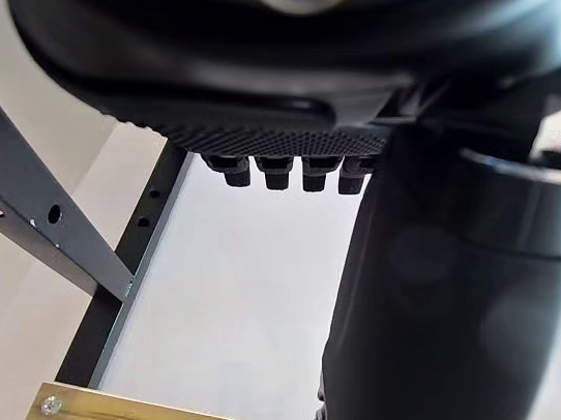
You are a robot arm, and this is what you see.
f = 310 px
What depth would a depth sensor at the camera report for the spot at (214, 45)?
38 mm
How far from the camera would you say the spot at (373, 349) is?
46 mm
How far is the spot at (400, 365) from where the picture was taken?
43 mm
Quick one: depth of the spot at (465, 310)?
39 mm
Give me the depth of the spot at (434, 417).
41 mm
Compare the depth of the spot at (110, 25) and the spot at (322, 399). Which is farther?
The spot at (322, 399)
Work out how far the spot at (434, 417) is from the spot at (214, 45).
58 mm
Distance from the spot at (400, 365) to the spot at (465, 310)?
12 mm
